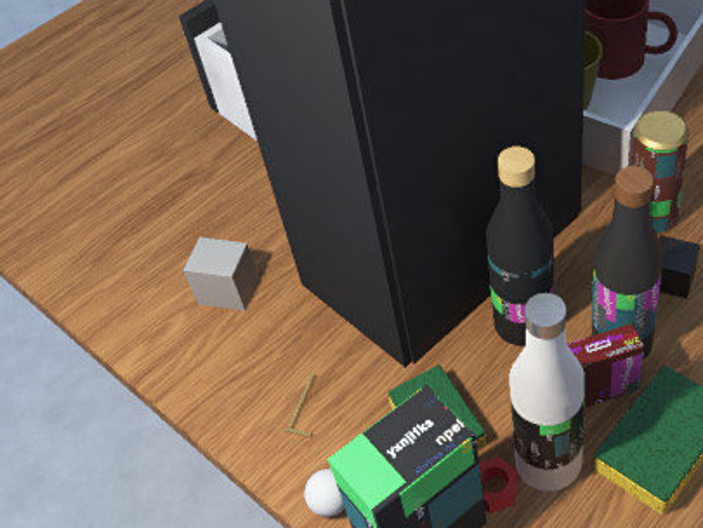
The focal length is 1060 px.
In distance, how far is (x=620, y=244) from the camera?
0.869m

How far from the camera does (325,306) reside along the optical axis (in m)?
1.090

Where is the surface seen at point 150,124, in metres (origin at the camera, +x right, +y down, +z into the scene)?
(-0.236, -0.166, 1.298)

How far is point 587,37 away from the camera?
1.177 m

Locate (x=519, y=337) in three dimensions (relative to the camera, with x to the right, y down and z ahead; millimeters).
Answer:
(161, 72, 1011)

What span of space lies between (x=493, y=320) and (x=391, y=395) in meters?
0.131

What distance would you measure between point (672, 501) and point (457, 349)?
25.3 centimetres

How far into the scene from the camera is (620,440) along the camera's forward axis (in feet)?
2.984

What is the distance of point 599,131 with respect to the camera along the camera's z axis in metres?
1.102

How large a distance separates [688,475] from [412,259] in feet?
0.994

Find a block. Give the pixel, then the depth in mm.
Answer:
[221,273], 1061 mm

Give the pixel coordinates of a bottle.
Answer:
[518, 245]

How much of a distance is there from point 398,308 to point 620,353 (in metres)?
0.202

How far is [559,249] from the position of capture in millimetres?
1088

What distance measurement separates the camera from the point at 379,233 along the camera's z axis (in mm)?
874

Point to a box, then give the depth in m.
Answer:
(412, 488), 0.785 m

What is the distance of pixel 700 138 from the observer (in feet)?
3.790
